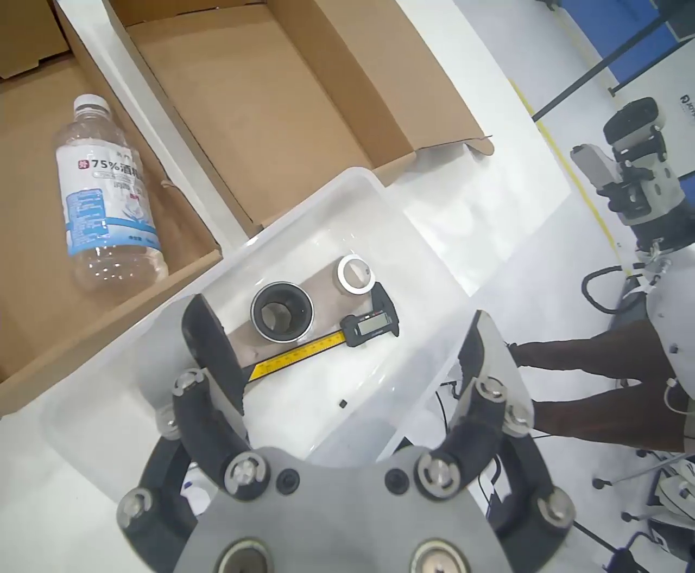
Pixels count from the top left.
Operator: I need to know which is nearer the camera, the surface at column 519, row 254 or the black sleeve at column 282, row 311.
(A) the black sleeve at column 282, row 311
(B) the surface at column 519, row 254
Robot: (A)
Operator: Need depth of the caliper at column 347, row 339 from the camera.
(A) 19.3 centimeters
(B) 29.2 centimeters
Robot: (B)
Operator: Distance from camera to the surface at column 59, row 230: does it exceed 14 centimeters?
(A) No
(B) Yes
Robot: (B)
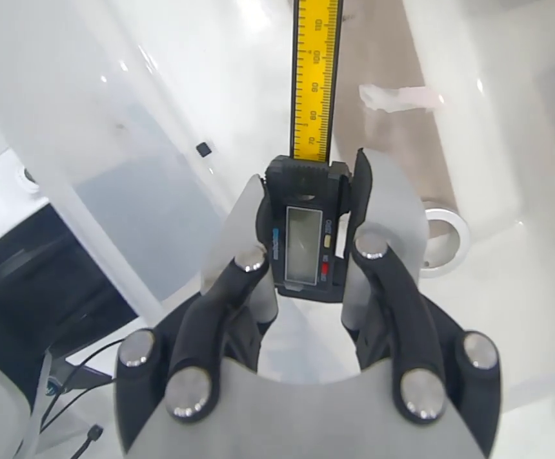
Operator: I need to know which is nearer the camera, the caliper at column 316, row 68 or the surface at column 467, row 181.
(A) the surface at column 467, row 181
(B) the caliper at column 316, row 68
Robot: (B)
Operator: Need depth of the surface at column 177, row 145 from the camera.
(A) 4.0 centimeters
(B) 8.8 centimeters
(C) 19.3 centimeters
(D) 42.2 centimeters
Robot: (C)
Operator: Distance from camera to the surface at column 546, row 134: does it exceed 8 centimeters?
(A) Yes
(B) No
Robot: (A)
